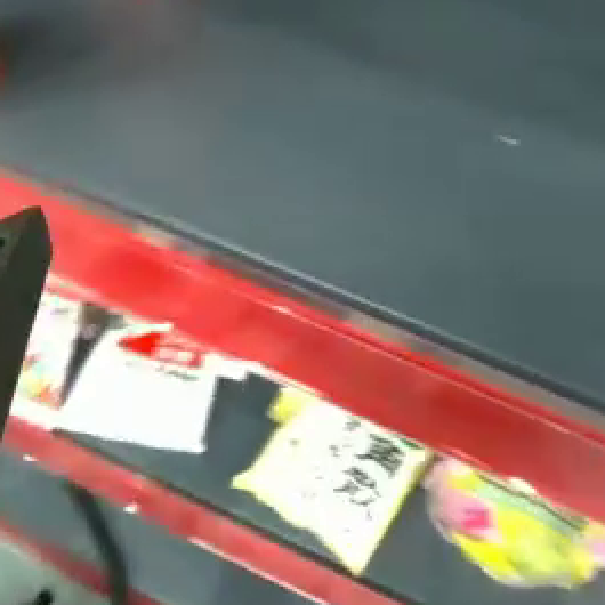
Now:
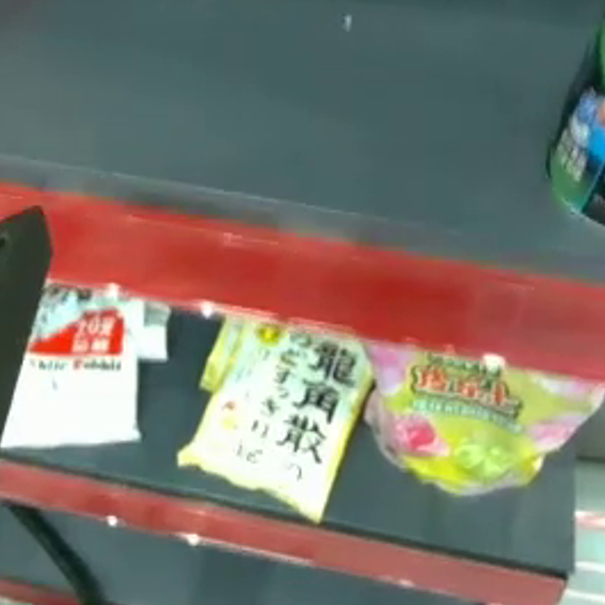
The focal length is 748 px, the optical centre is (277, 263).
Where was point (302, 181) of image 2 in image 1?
[430, 302]
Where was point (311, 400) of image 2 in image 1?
[374, 456]
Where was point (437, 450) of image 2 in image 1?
[489, 537]
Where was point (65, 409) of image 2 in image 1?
[138, 409]
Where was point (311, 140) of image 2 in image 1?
[446, 259]
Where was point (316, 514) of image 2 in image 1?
[357, 568]
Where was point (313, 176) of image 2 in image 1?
[442, 299]
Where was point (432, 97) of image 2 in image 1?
[575, 236]
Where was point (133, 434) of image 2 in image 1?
[197, 448]
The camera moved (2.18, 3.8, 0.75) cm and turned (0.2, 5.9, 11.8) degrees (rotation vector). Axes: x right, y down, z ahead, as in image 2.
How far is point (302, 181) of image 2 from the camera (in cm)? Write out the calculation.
Same point in image 1: (430, 302)
Lens distortion: small
Without the rotation = (430, 302) rotated by (-0.2, -5.9, -11.8) degrees = (357, 280)
Shift in y = 280 - 181 = 99 px
Pixels from centre = 280 - 263 = 17 px
Depth = (focal length · move down - pixels from centre · move ahead) / shift = (748 · 3.8 - 17 · 0.75) / 99 = (2842.4 - 12.75) / 99 = 2829.65 / 99 = 28.6 cm
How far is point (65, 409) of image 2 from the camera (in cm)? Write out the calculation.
Same point in image 1: (138, 409)
Lens distortion: small
Without the rotation = (138, 409) rotated by (-0.2, -5.9, -11.8) degrees = (91, 449)
Shift in y = 449 - 409 = 40 px
Pixels from centre = 449 - 263 = 186 px
Depth = (focal length · move down - pixels from centre · move ahead) / shift = (748 · 3.8 - 186 · 0.75) / 40 = (2842.4 - 139.5) / 40 = 2702.9 / 40 = 67.6 cm
